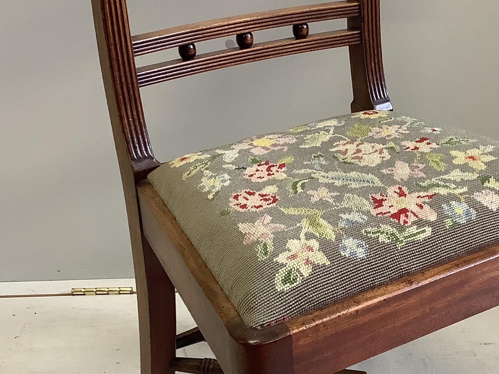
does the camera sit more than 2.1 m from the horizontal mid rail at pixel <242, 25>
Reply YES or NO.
NO.
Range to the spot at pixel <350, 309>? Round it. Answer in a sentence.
The spot at pixel <350, 309> has a depth from the camera of 1.3 m.
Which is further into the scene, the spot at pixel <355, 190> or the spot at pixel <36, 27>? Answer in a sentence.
Looking at the spot at pixel <355, 190> and the spot at pixel <36, 27>, the one further back is the spot at pixel <36, 27>.
